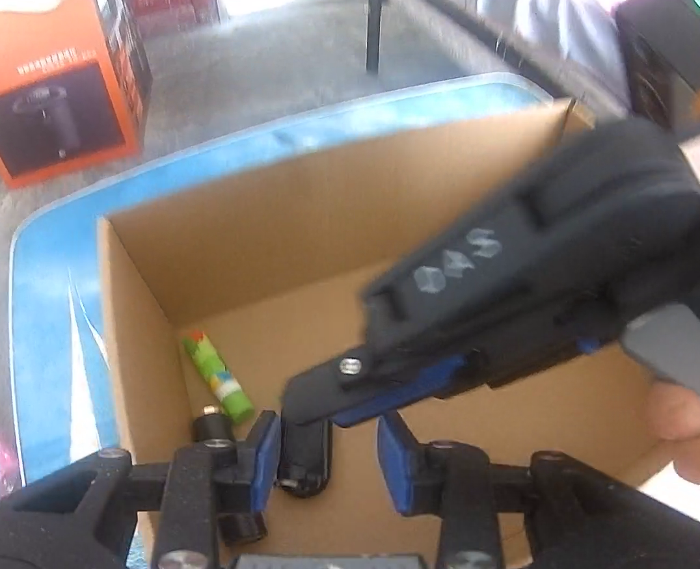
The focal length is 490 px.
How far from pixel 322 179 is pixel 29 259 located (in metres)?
0.28

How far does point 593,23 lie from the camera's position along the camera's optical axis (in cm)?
54.6

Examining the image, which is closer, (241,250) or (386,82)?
(241,250)

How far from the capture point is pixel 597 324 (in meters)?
0.13

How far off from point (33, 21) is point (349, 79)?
3.051ft

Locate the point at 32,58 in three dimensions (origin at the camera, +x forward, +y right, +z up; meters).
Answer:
(0.876, -0.736, 0.549)

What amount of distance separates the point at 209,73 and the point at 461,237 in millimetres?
1591

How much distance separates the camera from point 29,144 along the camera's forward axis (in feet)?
3.48

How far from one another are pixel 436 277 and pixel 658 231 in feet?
0.18

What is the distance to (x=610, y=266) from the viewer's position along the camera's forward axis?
0.10 m

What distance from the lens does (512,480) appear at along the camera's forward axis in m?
0.09

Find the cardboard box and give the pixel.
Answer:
[258, 269]

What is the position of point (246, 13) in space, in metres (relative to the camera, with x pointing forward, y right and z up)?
(1.742, -0.407, 1.115)

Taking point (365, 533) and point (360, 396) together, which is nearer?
point (360, 396)

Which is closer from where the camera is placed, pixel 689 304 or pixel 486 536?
pixel 486 536

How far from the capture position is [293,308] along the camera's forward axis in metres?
0.33

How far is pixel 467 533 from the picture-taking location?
0.222 ft

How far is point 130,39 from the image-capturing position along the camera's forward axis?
1179 mm
